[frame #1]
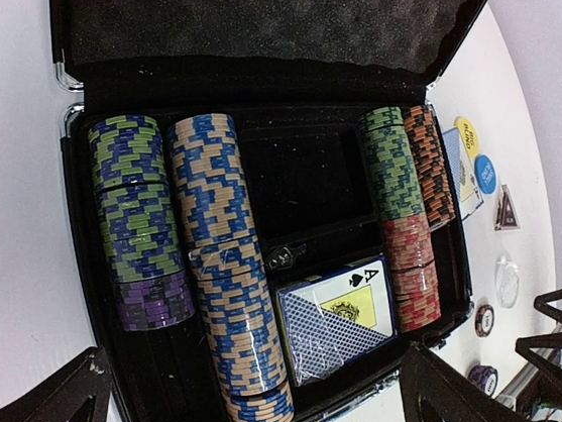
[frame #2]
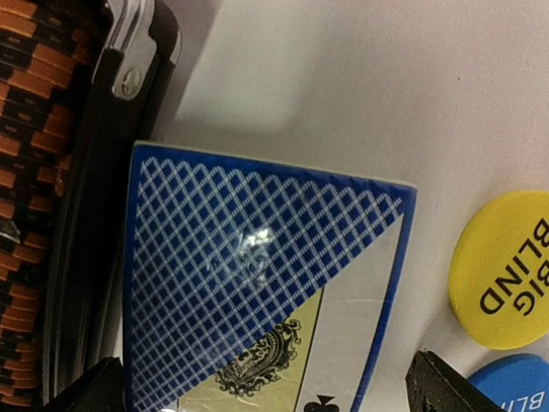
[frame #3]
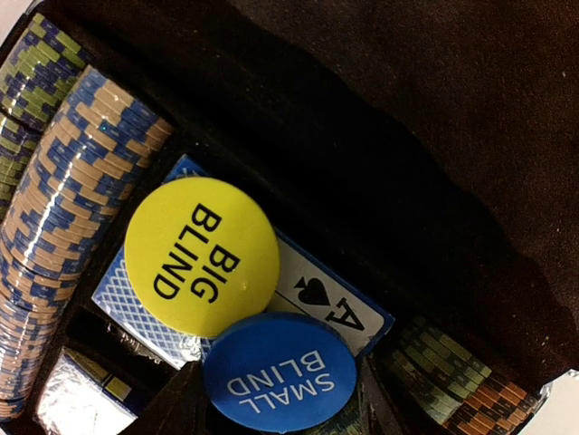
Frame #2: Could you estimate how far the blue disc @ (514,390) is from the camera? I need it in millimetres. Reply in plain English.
From the lens, the blue disc @ (514,390) is about 88 millimetres away.
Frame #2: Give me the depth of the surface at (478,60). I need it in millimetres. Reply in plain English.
In camera coordinates, the surface at (478,60) has a depth of 82 millimetres.
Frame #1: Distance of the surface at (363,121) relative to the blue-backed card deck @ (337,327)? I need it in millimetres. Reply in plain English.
The 3D distance between the blue-backed card deck @ (337,327) and the surface at (363,121) comes to 148 millimetres.
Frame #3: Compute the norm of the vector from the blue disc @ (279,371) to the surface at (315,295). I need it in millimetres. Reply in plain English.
Going straight from the blue disc @ (279,371) to the surface at (315,295) covers 27 millimetres.
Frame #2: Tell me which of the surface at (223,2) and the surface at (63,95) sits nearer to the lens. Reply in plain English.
In the comparison between the surface at (223,2) and the surface at (63,95), the closer to the camera is the surface at (63,95).
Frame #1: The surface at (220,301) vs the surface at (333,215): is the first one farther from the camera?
no
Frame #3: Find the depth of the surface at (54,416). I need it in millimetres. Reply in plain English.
From where the picture was taken, the surface at (54,416) is about 102 millimetres away.
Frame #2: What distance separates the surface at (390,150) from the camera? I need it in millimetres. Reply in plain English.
The depth at the surface at (390,150) is 89 millimetres.
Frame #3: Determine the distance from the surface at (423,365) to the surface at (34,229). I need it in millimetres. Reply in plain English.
The surface at (34,229) lies at a distance from the surface at (423,365) of about 133 millimetres.
